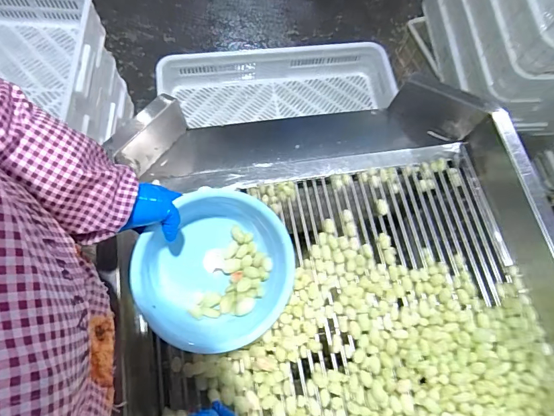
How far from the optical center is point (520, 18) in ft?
2.968

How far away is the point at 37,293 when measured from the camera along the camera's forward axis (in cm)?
21.6

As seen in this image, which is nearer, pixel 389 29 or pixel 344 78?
pixel 344 78

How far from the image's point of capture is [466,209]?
0.716 meters

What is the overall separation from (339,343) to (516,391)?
0.266 metres

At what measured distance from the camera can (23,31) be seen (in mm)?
856

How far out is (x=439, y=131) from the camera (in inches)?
30.18

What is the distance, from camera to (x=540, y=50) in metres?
0.837

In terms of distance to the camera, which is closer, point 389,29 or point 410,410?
point 410,410

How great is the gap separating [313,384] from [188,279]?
249mm

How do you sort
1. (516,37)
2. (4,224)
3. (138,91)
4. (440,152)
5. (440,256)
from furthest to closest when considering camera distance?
1. (138,91)
2. (516,37)
3. (440,152)
4. (440,256)
5. (4,224)

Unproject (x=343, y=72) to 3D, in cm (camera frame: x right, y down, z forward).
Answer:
(17.9, -36.3, 103.8)

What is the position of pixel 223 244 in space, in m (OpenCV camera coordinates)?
(-0.081, 0.056, 0.590)

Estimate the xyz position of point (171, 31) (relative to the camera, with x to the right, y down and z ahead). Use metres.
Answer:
(-0.415, -0.692, 1.525)

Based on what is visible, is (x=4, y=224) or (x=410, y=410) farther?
(x=410, y=410)

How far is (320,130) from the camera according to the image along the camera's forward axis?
78.6 centimetres

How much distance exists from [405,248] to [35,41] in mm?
905

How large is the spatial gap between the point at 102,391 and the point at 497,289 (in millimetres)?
610

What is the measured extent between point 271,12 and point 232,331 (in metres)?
1.395

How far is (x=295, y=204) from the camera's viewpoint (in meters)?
0.699

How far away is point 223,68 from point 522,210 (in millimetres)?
740

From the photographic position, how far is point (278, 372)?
0.593m

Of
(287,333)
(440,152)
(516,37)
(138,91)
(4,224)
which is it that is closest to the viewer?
(4,224)
